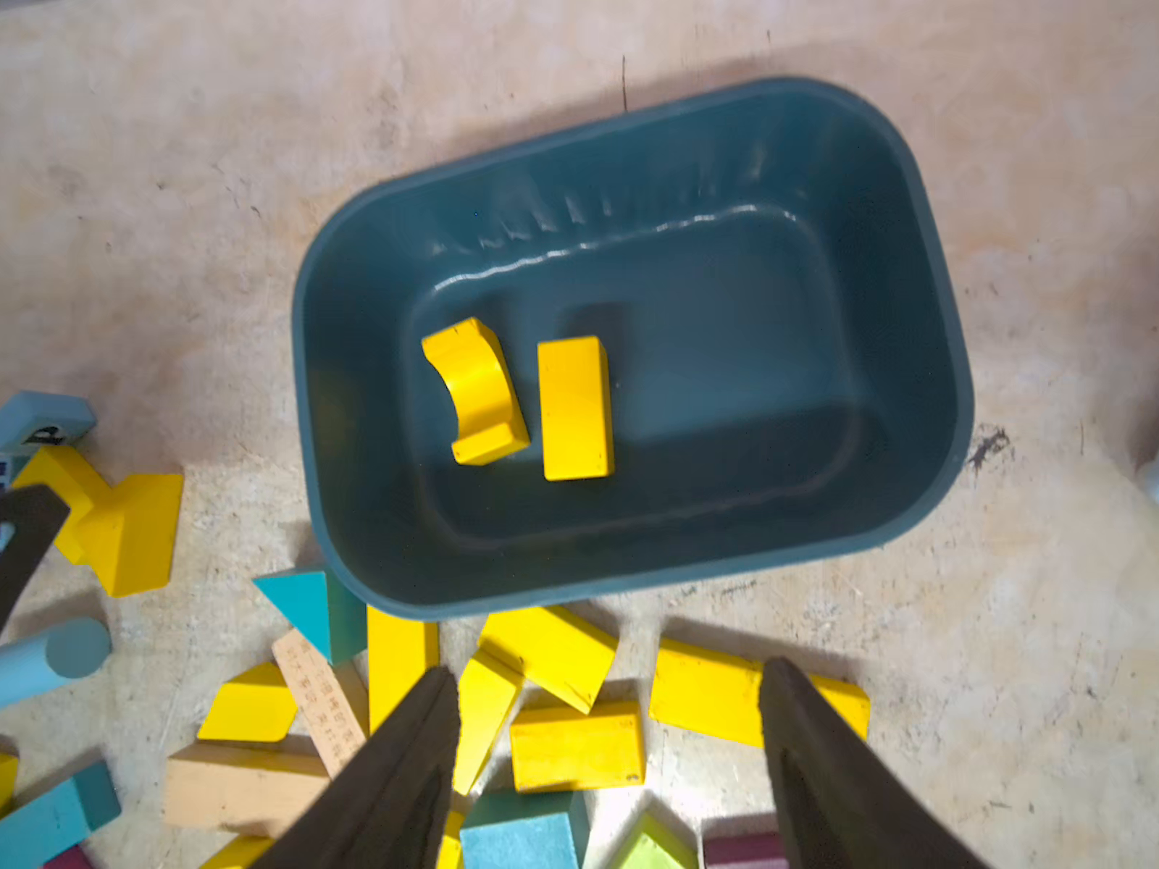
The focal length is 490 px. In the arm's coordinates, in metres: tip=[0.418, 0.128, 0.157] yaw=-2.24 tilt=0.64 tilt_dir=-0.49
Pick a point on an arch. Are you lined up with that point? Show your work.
Arch: at (477, 390)
Spot straight below the gripper: (644, 593)
Gap right in the image ~ -0.079 m
Gap up in the image ~ 0.090 m
Image right, in the arm's axes = (cos(yaw), sin(yaw)) = (cos(-2.24), sin(-2.24)) = (-0.620, -0.784)
Image up, in the arm's axes = (-sin(yaw), cos(yaw)) = (0.784, -0.620)
Move = gap right * image right + gap up * image up = -0.079 * (-0.620, -0.784) + 0.090 * (0.784, -0.620) = (0.120, 0.006) m
Target = tip + move = (0.418, 0.128) + (0.120, 0.006) = (0.538, 0.134) m
Length of the move = sqrt(0.120**2 + 0.006**2) = 0.120 m
Lined up (within 0.02 m)? 0.120 >= 0.02, so no
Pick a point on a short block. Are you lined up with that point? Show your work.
Short block: at (575, 405)
Spot straight below the gripper: (644, 593)
Gap right in the image ~ -0.028 m
Gap up in the image ~ 0.079 m
Image right, in the arm's axes = (cos(yaw), sin(yaw)) = (cos(-2.24), sin(-2.24)) = (-0.620, -0.784)
Image up, in the arm's axes = (-sin(yaw), cos(yaw)) = (0.784, -0.620)
Move = gap right * image right + gap up * image up = -0.028 * (-0.620, -0.784) + 0.079 * (0.784, -0.620) = (0.079, -0.027) m
Target = tip + move = (0.418, 0.128) + (0.079, -0.027) = (0.497, 0.101) m
Length of the move = sqrt(0.079**2 + (-0.027)**2) = 0.083 m
Lined up (within 0.02 m)? 0.083 >= 0.02, so no
